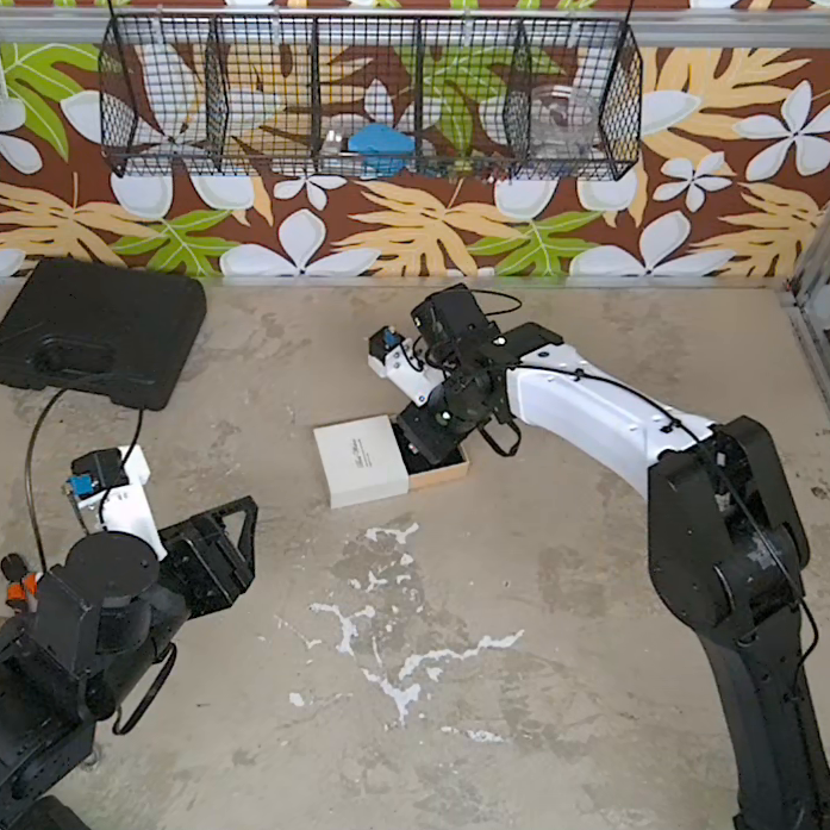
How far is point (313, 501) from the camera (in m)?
1.01
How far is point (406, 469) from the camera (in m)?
0.99
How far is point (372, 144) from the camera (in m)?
0.96
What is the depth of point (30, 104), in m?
1.05
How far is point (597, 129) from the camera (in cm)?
100.8
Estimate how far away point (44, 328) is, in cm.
109.8
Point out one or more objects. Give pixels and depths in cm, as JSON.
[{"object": "white sleeve jewelry box", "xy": [361, 459], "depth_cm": 100.7}, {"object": "black lined tan drawer", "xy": [451, 465], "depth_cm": 100.8}, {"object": "blue object in basket", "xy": [382, 148], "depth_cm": 95.6}, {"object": "black hard case", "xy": [95, 326], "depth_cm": 112.5}, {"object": "black wire basket", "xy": [262, 77], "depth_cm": 99.6}, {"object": "orange handled pliers", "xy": [18, 582], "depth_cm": 93.3}]
